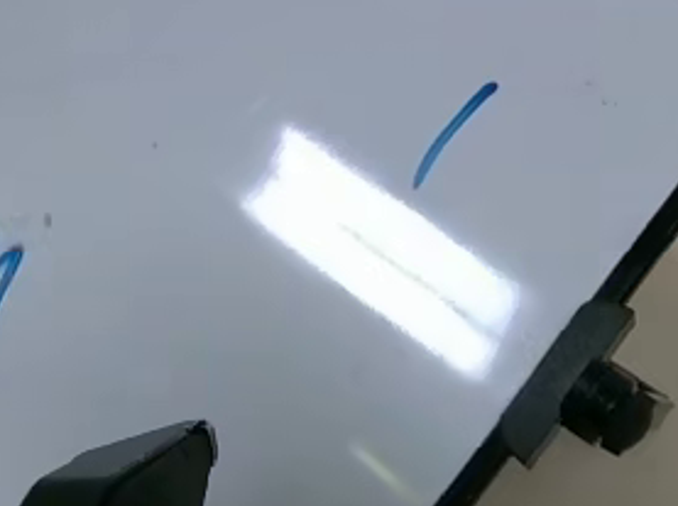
Give me the depth of the spot at pixel x=488, y=79. -> about 17.3 centimeters
Give me the depth of the spot at pixel x=314, y=118. -> about 18.2 centimeters
Give me the depth of the spot at pixel x=346, y=377. -> about 16.4 centimeters
Give me the depth of the spot at pixel x=493, y=260. -> about 16.2 centimeters
